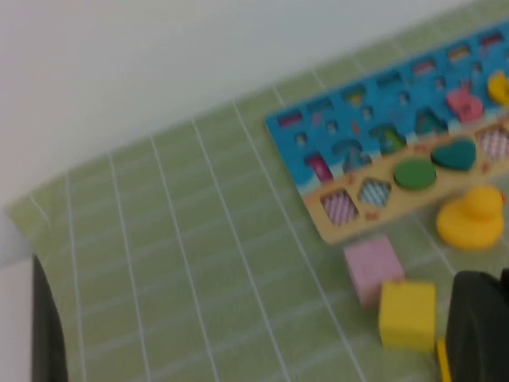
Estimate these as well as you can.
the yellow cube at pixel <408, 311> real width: 3.6 cm.
